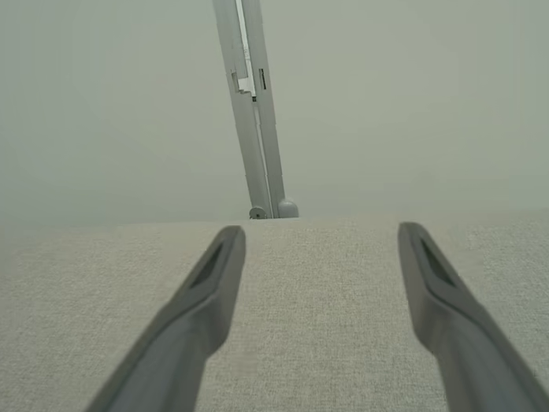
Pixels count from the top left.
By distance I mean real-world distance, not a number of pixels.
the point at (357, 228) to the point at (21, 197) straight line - 0.800 metres
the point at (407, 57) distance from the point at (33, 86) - 0.698 metres
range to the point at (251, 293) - 0.342 metres
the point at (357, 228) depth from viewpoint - 0.439 metres
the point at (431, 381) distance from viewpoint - 0.240 metres
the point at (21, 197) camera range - 0.902 metres
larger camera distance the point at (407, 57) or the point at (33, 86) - The point at (33, 86)
